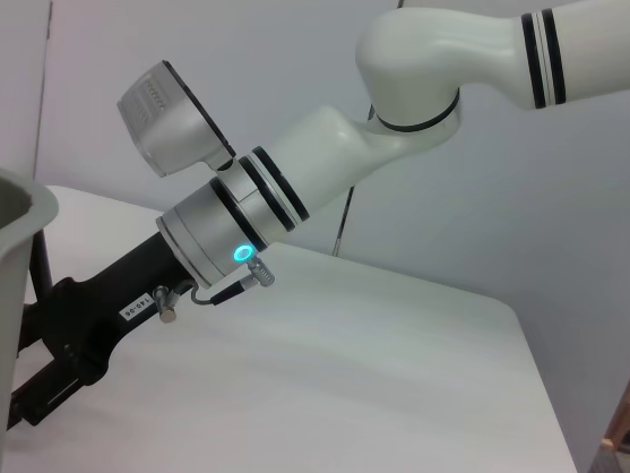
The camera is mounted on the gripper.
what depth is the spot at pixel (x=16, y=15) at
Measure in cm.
Maybe 73.6 cm.
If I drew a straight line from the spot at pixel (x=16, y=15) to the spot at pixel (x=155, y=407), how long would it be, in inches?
About 19.2 in apart.
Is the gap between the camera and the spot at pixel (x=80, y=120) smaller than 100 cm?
Yes.
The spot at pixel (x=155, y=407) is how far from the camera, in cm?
Estimated at 47.3 cm.
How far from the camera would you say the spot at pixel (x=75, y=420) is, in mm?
I'd say 443 mm.
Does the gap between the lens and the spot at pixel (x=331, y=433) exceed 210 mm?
Yes.
